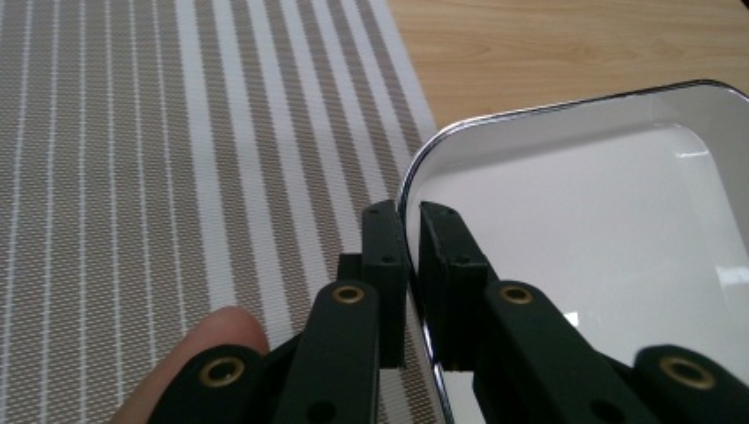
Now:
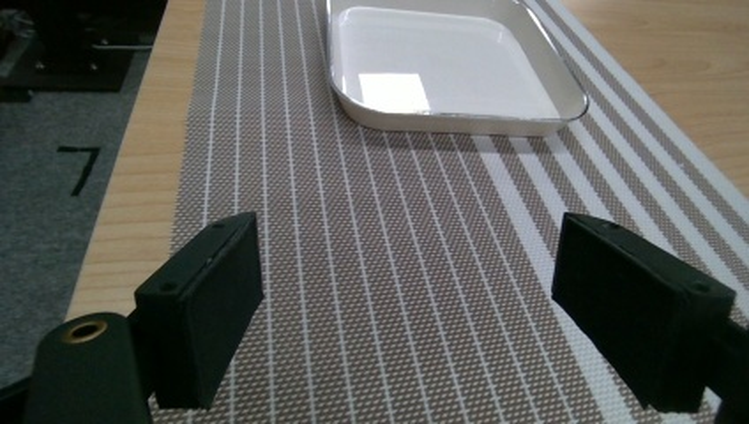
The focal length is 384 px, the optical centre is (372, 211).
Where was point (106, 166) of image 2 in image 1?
out of view
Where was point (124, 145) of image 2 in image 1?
out of view
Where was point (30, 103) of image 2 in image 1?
out of view
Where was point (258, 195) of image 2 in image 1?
out of view
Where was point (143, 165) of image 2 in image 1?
out of view
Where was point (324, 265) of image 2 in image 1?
out of view
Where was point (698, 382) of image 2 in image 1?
on the gripper
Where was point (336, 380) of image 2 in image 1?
out of view
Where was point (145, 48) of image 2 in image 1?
out of view
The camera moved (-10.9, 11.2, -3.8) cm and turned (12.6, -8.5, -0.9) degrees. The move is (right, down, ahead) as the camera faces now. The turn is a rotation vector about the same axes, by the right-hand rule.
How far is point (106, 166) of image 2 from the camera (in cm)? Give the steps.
Match in image 1: out of view, so can't triangulate
Depth: about 92.6 cm
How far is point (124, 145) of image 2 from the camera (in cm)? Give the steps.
Match in image 1: out of view, so can't triangulate
Depth: about 18.2 cm
